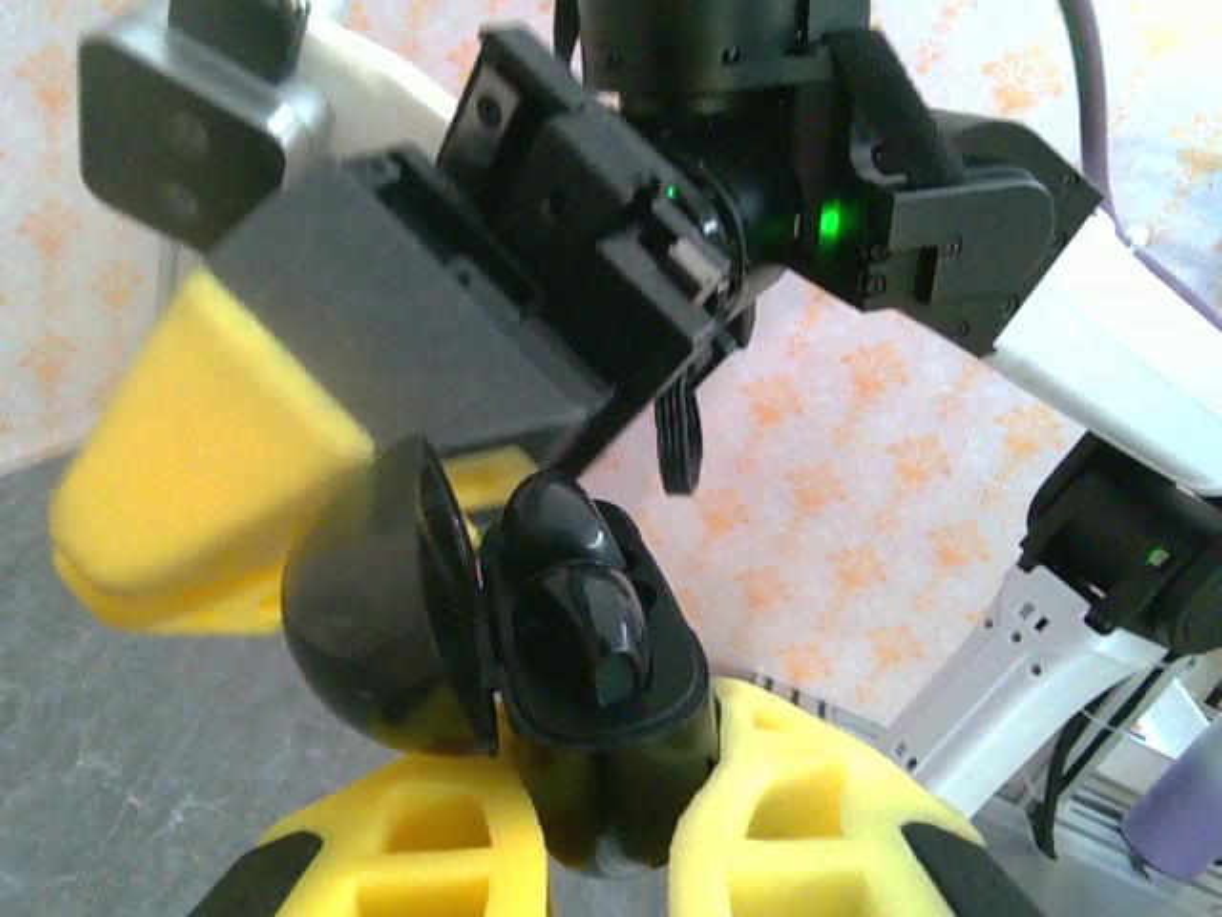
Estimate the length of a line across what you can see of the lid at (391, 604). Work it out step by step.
Real size: about 1.8 cm
Edges: (285, 623), (479, 590)
Apparent size = sqrt((479 - 285)^2 + (623 - 590)^2) = 197 px
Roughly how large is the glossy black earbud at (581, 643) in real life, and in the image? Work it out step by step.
Real size: about 1.2 cm
Edges: (568, 563), (591, 698)
Apparent size = sqrt((591 - 568)^2 + (698 - 563)^2) = 137 px
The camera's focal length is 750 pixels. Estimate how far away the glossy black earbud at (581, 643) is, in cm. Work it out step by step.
Depth = focal length * real size / apparent size = 750 * 1.2 / 137 = 6.6 cm
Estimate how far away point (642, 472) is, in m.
0.759
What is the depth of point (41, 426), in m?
0.730
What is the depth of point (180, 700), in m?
0.543
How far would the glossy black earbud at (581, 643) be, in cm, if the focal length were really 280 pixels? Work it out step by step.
Depth = focal length * real size / apparent size = 280 * 1.2 / 137 = 2.5 cm
